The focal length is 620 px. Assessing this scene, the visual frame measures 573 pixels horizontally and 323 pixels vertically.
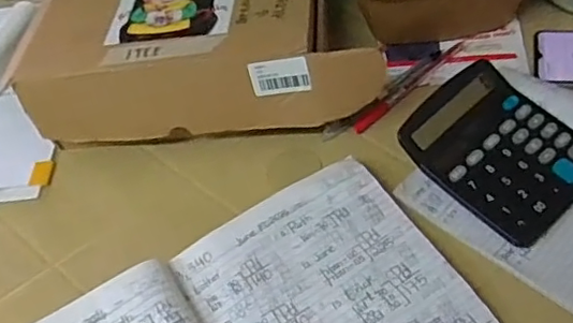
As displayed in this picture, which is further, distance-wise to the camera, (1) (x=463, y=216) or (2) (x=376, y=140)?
(2) (x=376, y=140)

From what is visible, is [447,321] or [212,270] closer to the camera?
[447,321]

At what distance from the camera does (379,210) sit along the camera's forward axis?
1.649 feet

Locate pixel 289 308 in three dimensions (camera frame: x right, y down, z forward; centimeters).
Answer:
(0.3, 11.3, 47.2)

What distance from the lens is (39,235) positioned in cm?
57.2

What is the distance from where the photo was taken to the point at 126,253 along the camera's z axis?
55.0 cm

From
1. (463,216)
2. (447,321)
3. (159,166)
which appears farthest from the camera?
(159,166)

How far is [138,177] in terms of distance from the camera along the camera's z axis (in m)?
0.60

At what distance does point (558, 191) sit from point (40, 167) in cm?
47.0

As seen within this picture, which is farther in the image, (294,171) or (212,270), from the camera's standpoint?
(294,171)

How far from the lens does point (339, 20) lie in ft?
2.22

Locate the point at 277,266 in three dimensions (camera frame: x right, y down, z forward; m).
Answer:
(-0.006, 0.083, 0.491)

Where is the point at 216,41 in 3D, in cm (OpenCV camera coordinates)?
(-5.8, -10.2, 55.2)

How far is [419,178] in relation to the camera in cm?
51.9

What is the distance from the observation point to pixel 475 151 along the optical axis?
502 mm

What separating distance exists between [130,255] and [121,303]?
0.227ft

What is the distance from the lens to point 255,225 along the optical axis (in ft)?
1.69

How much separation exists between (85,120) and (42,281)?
143 mm

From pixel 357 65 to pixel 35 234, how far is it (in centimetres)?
31.6

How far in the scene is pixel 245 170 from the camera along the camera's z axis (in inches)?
22.97

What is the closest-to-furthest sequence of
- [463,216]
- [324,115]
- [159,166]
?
1. [463,216]
2. [324,115]
3. [159,166]

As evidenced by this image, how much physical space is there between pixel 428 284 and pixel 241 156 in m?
0.23

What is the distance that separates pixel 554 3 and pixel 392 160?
9.79 inches
